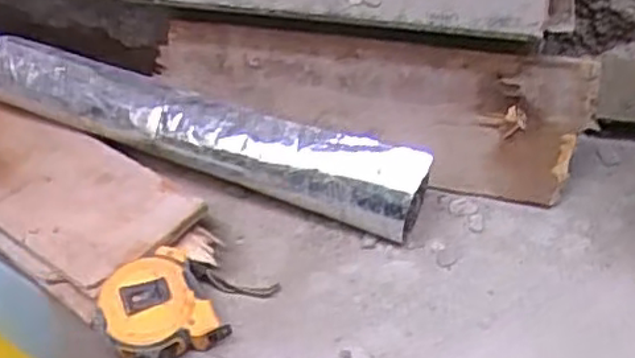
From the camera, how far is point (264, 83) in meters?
0.714

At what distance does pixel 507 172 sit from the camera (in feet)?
2.152

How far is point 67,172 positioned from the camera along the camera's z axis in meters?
0.707

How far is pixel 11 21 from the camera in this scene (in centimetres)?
79.0

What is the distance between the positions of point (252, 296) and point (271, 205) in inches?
4.05

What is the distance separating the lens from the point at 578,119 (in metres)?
0.626

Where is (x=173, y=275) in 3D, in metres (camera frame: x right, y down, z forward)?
(-0.106, 0.071, 0.578)

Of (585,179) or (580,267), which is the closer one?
(580,267)

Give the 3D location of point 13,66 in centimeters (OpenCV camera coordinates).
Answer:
(-27.3, -10.1, 71.9)

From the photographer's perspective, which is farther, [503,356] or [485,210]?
[485,210]

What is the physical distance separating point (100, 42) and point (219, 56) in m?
0.134

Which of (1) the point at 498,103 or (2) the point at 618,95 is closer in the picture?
(1) the point at 498,103

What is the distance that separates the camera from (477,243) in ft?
2.098

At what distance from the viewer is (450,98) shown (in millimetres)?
657

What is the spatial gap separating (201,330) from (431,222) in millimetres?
218

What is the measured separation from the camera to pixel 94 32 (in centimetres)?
76.7

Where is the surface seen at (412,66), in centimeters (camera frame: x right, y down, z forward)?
(8.0, -9.5, 65.7)

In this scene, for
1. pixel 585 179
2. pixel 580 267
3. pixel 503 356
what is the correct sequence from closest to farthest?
pixel 503 356, pixel 580 267, pixel 585 179

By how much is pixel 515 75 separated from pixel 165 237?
0.311 meters

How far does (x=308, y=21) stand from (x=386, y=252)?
0.203 metres

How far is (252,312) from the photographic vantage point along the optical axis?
60.6 centimetres

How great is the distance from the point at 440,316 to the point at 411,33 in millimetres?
227

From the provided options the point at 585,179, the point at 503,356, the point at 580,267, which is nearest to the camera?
the point at 503,356
